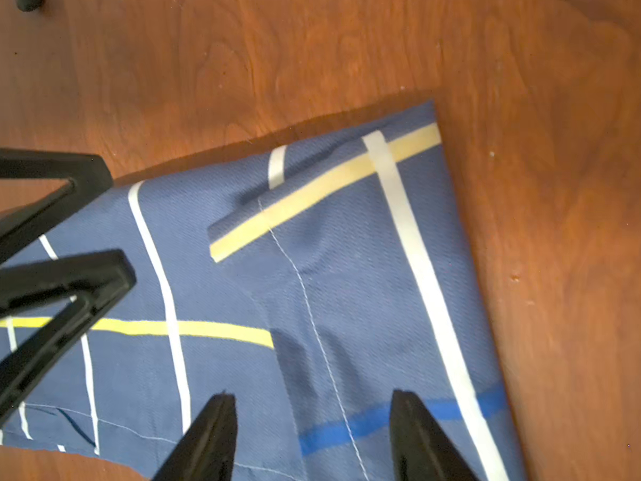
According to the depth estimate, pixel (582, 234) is 146 millimeters from the camera.
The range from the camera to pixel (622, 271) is 143 millimeters.
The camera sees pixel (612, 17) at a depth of 128 millimeters.
